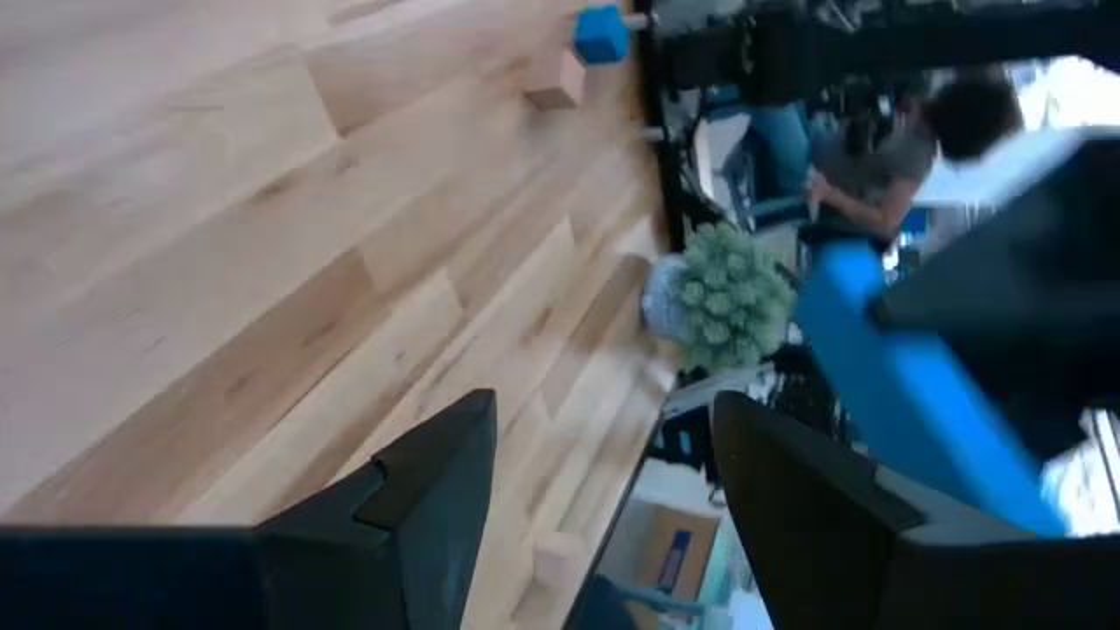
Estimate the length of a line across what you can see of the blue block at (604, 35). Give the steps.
Real size ~ 4.2 cm
Opposite edges: (574, 35), (629, 35)
Size in pixels = 629 - 574 = 55 px
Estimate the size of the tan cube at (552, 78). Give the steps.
Real size ~ 4.1 cm
Opposite edges: (524, 78), (583, 78)
Size in pixels = 583 - 524 = 59 px
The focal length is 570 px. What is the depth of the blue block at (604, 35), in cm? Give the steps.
Distance from the camera = focal length * real size / size in pixels = 570 * 4.2 / 55 = 43.5 cm
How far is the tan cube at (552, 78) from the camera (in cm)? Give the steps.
Distance from the camera = focal length * real size / size in pixels = 570 * 4.1 / 59 = 39.6 cm
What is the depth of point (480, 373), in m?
0.37
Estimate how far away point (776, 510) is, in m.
0.08
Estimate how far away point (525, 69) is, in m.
0.38
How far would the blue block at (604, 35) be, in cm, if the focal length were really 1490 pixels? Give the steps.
Distance from the camera = focal length * real size / size in pixels = 1490 * 4.2 / 55 = 113.8 cm
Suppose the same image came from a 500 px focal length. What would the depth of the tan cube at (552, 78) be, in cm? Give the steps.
Distance from the camera = focal length * real size / size in pixels = 500 * 4.1 / 59 = 34.7 cm
